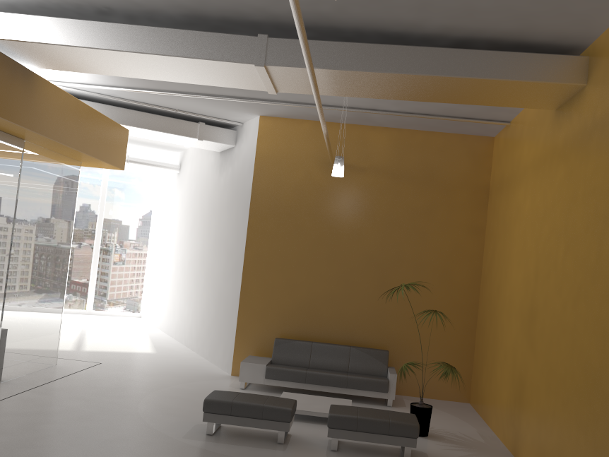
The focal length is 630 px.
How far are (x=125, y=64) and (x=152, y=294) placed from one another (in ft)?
35.4

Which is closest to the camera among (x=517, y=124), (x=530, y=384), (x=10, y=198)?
(x=530, y=384)

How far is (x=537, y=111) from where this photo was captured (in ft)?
26.2

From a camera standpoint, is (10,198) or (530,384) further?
(10,198)

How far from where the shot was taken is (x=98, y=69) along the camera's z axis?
293 inches

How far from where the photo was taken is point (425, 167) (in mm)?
10635

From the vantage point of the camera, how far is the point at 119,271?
699 inches

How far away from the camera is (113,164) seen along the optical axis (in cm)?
1032

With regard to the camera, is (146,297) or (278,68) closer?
(278,68)

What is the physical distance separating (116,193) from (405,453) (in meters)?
13.1

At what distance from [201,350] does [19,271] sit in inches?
177

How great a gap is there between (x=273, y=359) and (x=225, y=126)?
4.68 m

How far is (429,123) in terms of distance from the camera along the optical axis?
1013cm

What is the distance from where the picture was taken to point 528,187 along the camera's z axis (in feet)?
26.2

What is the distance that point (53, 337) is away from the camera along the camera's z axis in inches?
390

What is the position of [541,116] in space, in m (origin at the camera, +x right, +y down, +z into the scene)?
(2.95, -1.39, 7.75)

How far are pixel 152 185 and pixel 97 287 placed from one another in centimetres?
324

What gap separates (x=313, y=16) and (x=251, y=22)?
0.75 metres

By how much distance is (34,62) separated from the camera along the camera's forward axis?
748 cm

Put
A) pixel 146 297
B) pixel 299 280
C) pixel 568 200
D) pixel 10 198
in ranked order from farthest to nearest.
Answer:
pixel 146 297 > pixel 299 280 > pixel 10 198 > pixel 568 200

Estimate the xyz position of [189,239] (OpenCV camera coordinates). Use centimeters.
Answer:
(-258, 26, 1419)

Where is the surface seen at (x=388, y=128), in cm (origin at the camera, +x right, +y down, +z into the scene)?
(144, -172, 1073)
